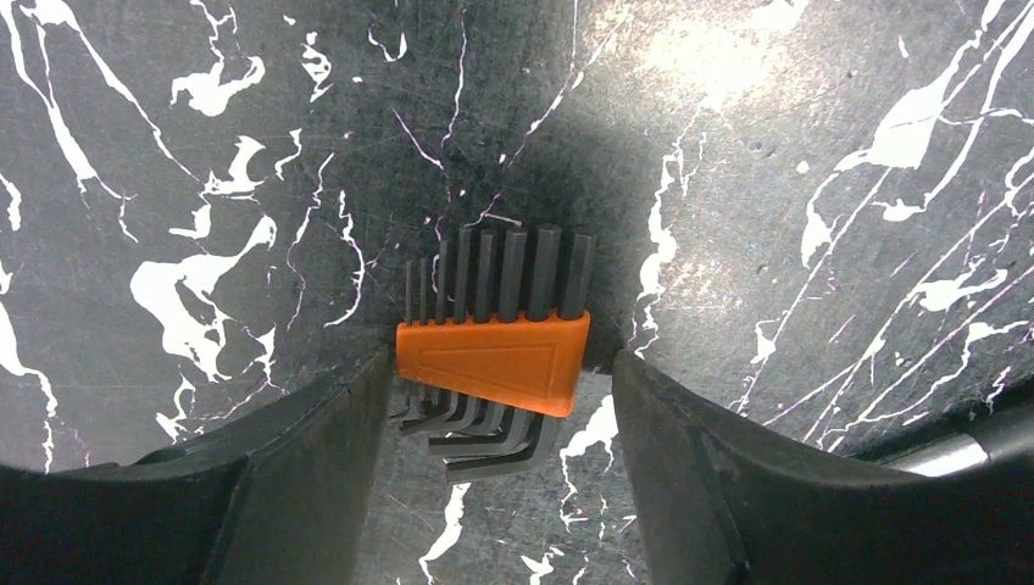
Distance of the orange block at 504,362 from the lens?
13.8cm.

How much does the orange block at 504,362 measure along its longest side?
4.9cm.

